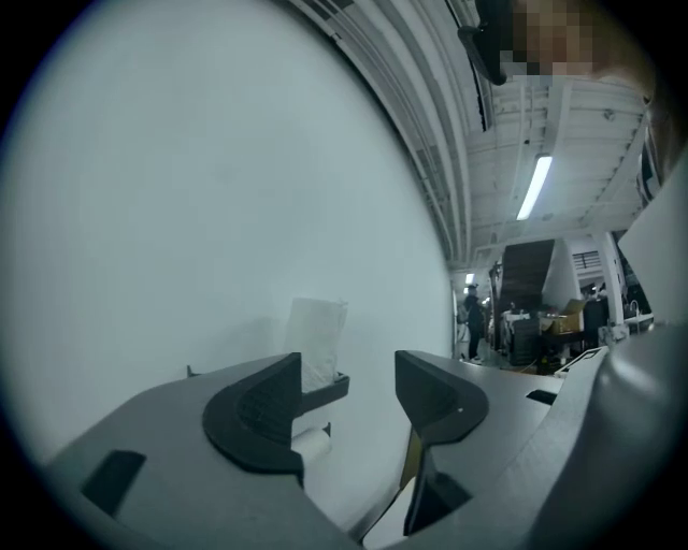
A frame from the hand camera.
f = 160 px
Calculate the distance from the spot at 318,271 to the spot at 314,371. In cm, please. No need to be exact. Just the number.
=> 17
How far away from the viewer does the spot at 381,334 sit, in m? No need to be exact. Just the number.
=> 0.45
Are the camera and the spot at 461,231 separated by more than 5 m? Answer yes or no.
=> No.
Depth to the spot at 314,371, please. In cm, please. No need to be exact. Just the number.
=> 16
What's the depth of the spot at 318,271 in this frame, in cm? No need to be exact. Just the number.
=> 29
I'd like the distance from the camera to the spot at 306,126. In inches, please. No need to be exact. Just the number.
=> 11
